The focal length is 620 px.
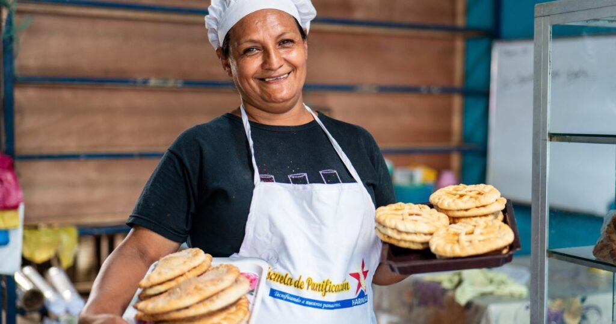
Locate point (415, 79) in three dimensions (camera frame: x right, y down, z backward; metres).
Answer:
(0.86, -0.66, -4.94)

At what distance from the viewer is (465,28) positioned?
15.8 ft

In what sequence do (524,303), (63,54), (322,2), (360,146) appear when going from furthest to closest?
(322,2)
(63,54)
(524,303)
(360,146)

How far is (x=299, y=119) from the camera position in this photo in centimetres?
157

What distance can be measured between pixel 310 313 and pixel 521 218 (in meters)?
3.60

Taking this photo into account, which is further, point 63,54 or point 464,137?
point 464,137

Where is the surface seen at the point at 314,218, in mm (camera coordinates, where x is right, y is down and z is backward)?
(16, 132, -1433)

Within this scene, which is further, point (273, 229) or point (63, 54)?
point (63, 54)

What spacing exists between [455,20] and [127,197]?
9.64 ft

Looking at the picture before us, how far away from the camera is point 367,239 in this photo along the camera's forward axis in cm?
151

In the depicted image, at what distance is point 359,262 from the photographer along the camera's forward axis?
1.48 metres

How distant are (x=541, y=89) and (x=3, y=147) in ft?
10.0

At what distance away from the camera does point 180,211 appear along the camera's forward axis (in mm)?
1394

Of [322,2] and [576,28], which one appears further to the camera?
[322,2]

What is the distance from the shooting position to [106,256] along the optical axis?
12.8 ft

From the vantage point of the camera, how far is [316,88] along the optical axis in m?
4.25

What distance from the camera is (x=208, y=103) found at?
4.23 meters

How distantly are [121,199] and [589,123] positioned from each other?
10.7 feet

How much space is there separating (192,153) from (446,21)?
401 centimetres

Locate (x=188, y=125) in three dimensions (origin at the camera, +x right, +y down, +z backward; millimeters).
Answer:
(-807, -246, -4168)

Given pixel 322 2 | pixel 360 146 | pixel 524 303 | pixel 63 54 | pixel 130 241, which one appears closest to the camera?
pixel 130 241

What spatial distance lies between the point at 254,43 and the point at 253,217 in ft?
1.32

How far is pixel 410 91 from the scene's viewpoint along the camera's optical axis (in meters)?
4.71
